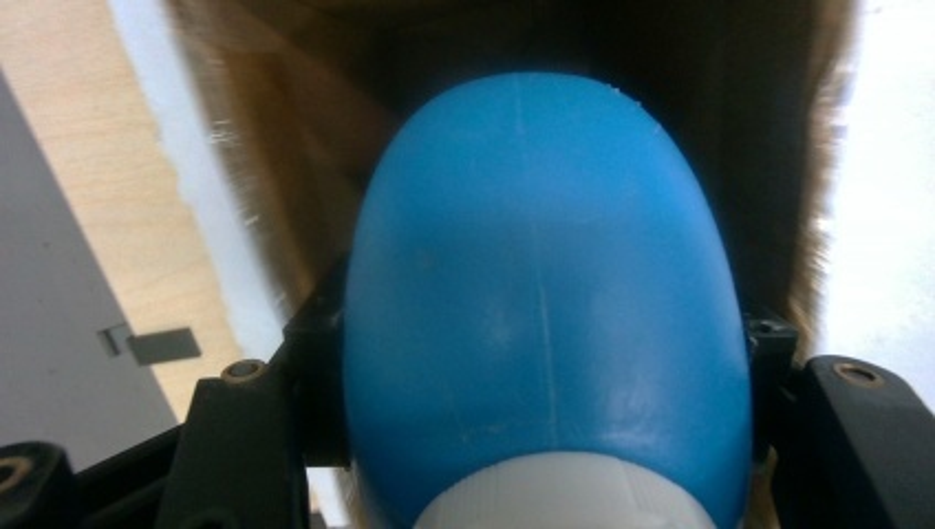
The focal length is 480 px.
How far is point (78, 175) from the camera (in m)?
0.265
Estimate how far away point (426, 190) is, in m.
0.074
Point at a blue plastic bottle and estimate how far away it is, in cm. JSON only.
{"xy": [543, 336], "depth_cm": 6.4}
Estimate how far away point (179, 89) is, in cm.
23.6
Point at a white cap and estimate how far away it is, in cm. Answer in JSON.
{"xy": [556, 490], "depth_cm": 5.5}
